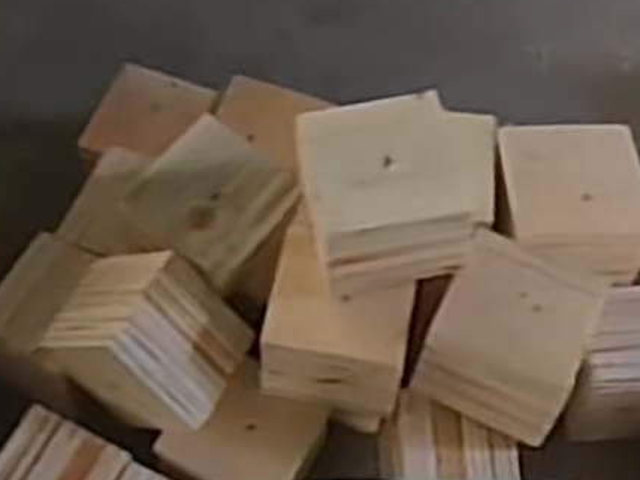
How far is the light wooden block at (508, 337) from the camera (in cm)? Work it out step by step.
Endpoints: (545, 258), (473, 421)
Physical span ≈ 12.1 cm
Span in the image = √((545 − 473)² + (421 − 258)²) = 178 px
Focal length ≈ 1160 px
Distance = focal length × physical span ÷ span in the image = 1160 × 12.1 ÷ 178 = 78.9 cm
